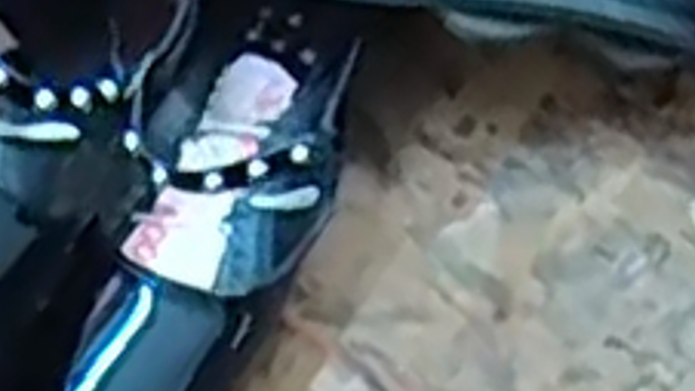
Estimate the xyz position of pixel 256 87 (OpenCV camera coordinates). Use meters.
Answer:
(-0.032, -0.038, 0.618)

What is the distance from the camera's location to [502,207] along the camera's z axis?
1.965ft

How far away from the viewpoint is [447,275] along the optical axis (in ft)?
1.92

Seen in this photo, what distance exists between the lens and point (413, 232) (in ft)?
1.96

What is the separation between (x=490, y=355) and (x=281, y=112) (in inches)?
4.56

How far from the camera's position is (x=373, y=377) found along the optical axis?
0.56m

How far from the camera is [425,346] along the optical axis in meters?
0.57

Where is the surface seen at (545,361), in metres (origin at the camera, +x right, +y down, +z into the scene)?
(0.064, 0.054, 0.567)

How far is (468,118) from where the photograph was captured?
24.39 inches

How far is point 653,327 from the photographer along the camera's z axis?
57.3 cm

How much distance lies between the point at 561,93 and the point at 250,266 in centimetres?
13.0

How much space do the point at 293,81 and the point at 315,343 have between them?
10.1cm

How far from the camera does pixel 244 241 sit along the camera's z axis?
0.59 meters

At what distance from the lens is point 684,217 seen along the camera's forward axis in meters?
0.60

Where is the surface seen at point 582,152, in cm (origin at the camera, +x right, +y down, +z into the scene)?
(8.3, -1.5, 61.1)

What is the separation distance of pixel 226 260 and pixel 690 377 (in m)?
0.16

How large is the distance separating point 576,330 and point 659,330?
2.8cm
